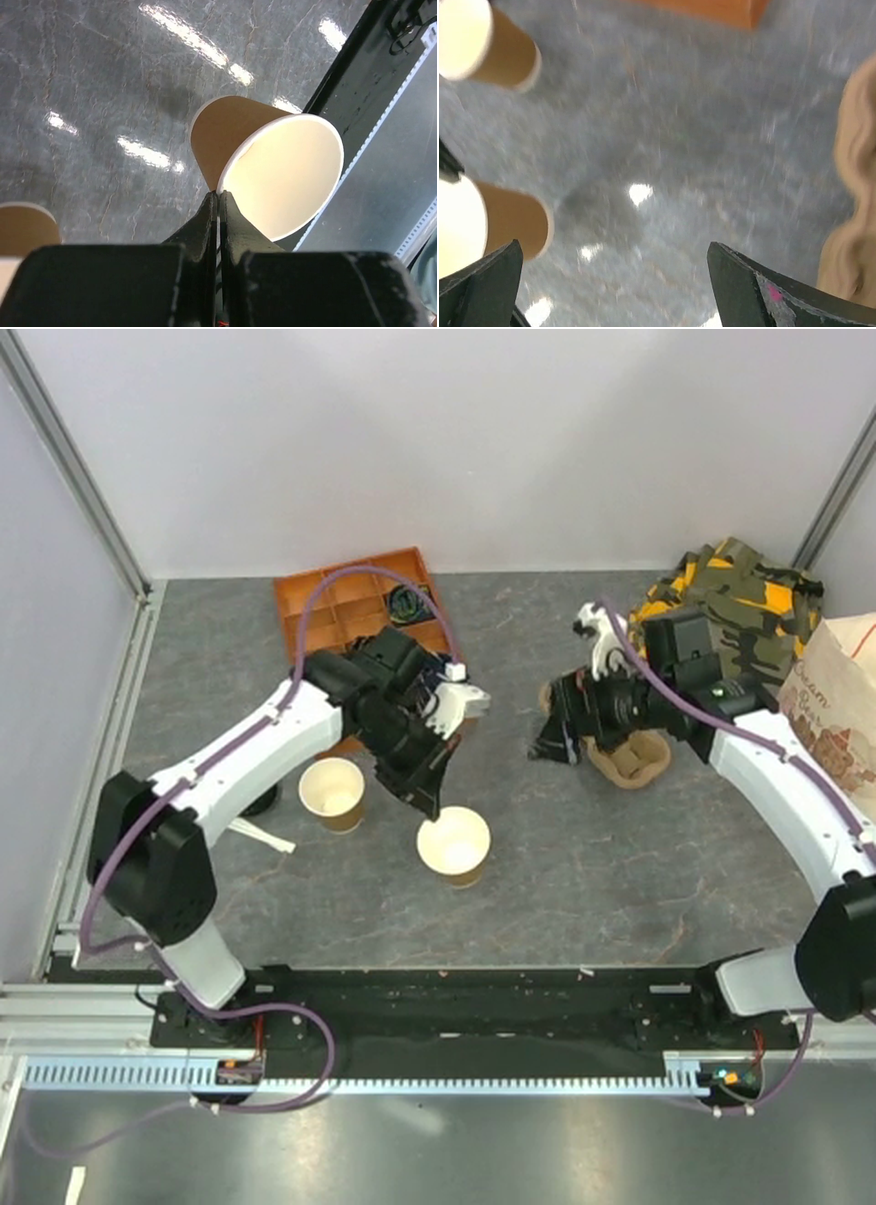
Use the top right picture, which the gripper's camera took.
### What is the remaining forward travel for the fingers to reach the pulp carrier @ x=868, y=170? Give it in cm. Number only.
9.5

### Sideways adjustment for the pulp carrier @ x=868, y=170? Give it in cm. Number only. Positive means right.
+18.6

